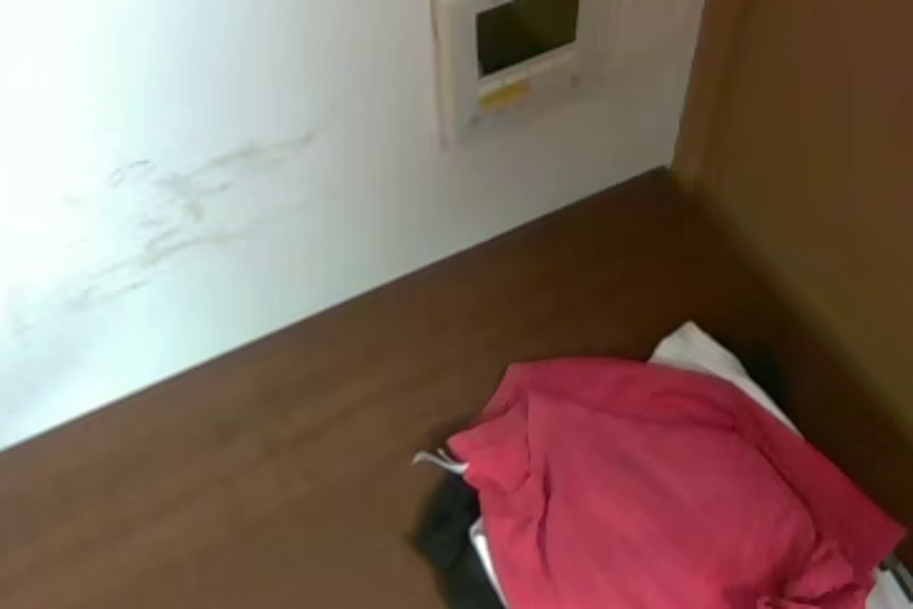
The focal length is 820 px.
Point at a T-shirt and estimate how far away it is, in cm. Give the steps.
Pixel: (687, 542)
Edge pixels: (506, 596), (863, 596)
Size in pixels = 863 - 506 = 357 px
Actual size ≈ 23.7 cm
Depth = focal length × actual size / size in pixels = 820 × 23.7 / 357 = 54.4 cm
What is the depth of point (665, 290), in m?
0.716
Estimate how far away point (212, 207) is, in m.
0.559
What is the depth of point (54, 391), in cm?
62.2
